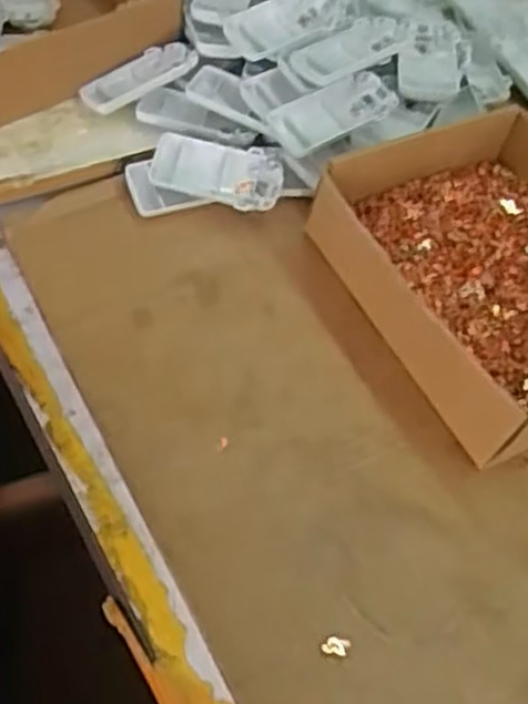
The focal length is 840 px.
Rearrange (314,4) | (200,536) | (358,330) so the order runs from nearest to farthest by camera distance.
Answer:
(200,536), (358,330), (314,4)

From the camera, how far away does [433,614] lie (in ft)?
1.598

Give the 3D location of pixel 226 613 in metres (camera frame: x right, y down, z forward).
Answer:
(-0.022, 0.138, 0.469)

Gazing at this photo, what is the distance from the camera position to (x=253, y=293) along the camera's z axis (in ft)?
1.925

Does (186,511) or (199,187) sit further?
(199,187)

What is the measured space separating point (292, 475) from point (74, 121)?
1.032 ft

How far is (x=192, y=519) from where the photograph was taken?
1.617ft

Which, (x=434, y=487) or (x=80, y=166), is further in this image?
(x=80, y=166)

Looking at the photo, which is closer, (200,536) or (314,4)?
(200,536)

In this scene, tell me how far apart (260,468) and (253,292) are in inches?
5.13

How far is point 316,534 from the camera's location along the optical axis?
0.502 metres

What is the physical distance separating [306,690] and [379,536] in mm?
95

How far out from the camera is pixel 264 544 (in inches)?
19.41

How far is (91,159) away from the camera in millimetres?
607

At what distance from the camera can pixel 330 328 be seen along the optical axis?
1.924 feet

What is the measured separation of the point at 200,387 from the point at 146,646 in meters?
0.158

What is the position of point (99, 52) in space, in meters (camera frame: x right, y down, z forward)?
(-0.126, -0.229, 0.609)

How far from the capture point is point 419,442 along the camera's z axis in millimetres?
544

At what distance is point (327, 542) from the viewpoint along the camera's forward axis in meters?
0.500

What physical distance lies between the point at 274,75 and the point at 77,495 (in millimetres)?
352

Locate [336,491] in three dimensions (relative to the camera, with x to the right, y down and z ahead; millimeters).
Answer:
(40, 80, 517)

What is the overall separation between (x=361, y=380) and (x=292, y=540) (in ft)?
0.402

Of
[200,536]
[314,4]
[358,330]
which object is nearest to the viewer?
[200,536]
